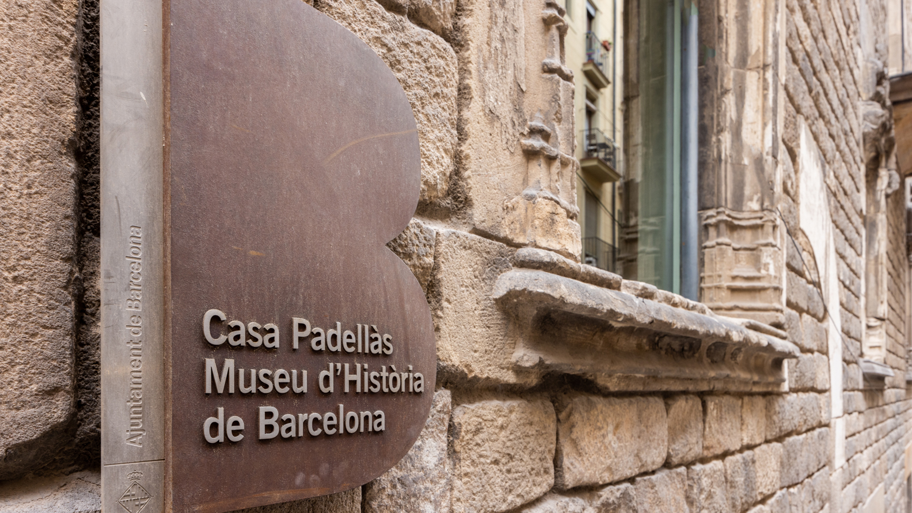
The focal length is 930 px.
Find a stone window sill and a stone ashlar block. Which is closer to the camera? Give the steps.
Stone window sill: pixel (630, 330), depth ≈ 315.4 cm
Stone ashlar block: pixel (470, 308), depth ≈ 253.0 cm
Compare the depths: 253.0 < 315.4
Closer: stone ashlar block
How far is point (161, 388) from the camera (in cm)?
171.6
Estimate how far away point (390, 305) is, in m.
2.143
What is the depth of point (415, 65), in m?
2.430
